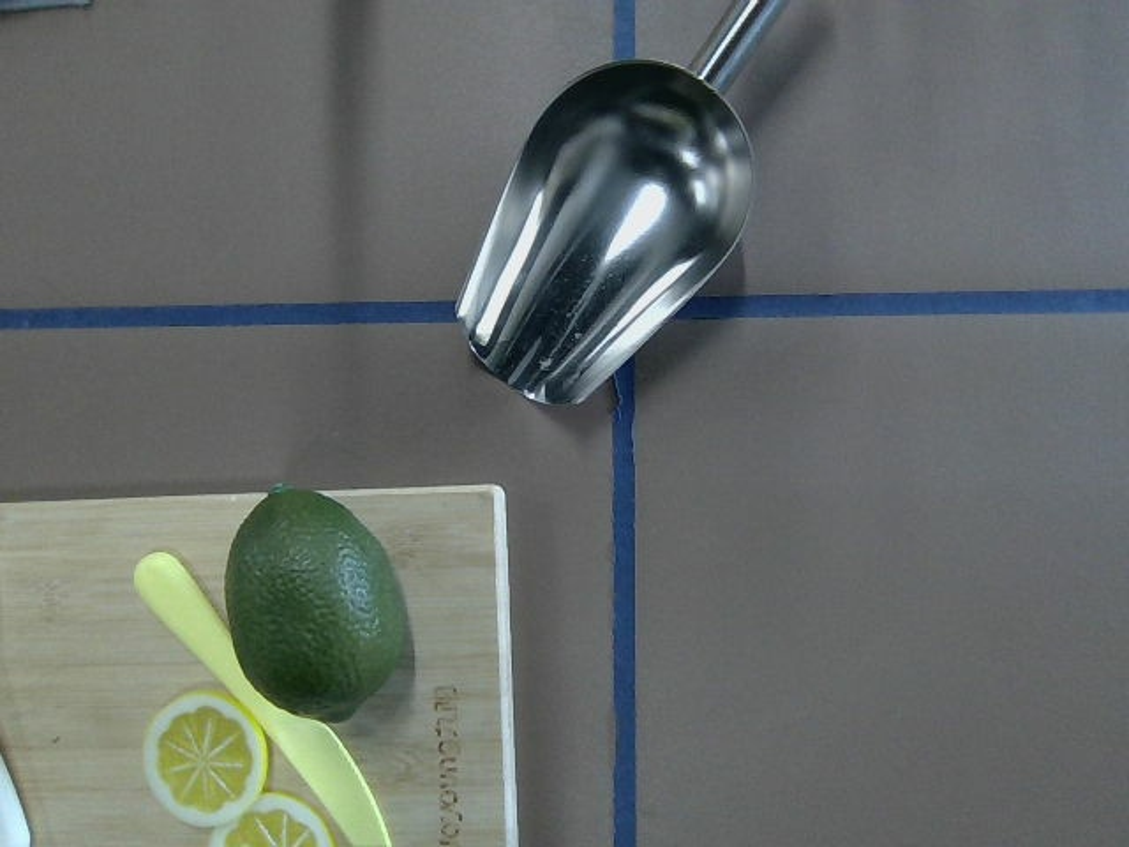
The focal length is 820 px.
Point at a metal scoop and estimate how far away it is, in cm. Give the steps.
Pixel: (625, 202)
Opposite edges: (530, 136), (736, 239)
Span in the image = sqrt((736 - 530)**2 + (239 - 136)**2) = 230 px
True span ~ 9.6 cm
Depth = focal length * true span / span in the image = 820 * 9.6 / 230 = 34.2 cm
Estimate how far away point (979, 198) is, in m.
0.361
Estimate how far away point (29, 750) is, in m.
0.369
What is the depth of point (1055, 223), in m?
0.358
